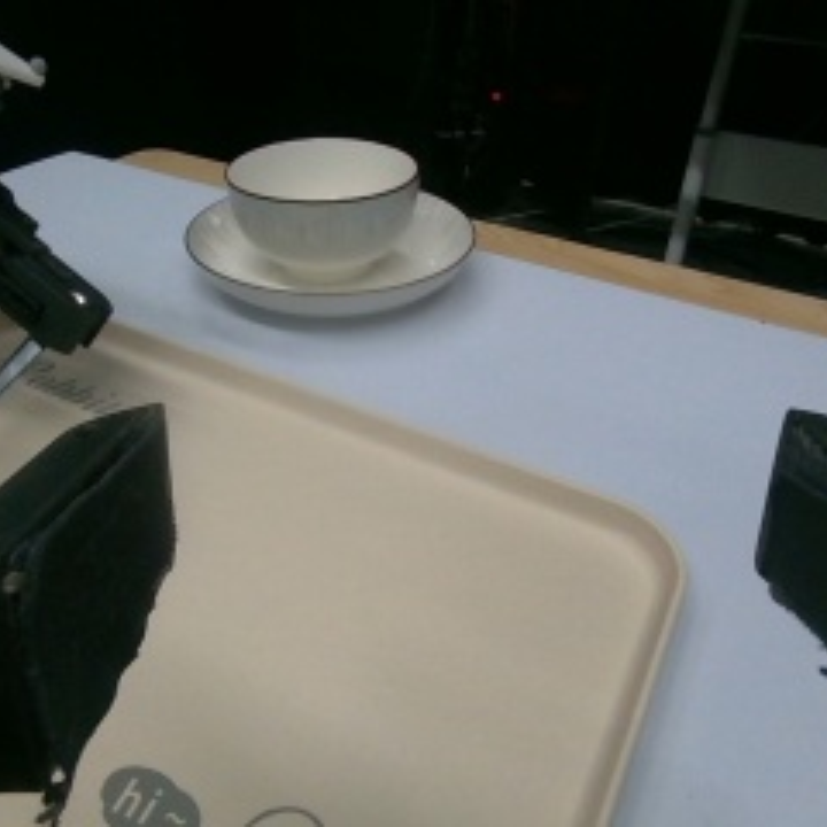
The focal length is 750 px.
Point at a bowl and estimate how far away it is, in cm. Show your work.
Location: (335, 211)
Endpoints: (232, 210), (411, 210)
Span in the image = 411 − 232 = 179 px
Physical span ≈ 10.2 cm
Distance from the camera = focal length × physical span ÷ span in the image = 750 × 10.2 ÷ 179 = 42.7 cm
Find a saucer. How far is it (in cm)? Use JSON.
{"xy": [422, 267], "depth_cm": 46.0}
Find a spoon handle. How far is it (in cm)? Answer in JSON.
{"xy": [29, 349], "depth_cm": 32.4}
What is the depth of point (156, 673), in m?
0.246
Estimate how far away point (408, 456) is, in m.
0.337
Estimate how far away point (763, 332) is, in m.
0.438
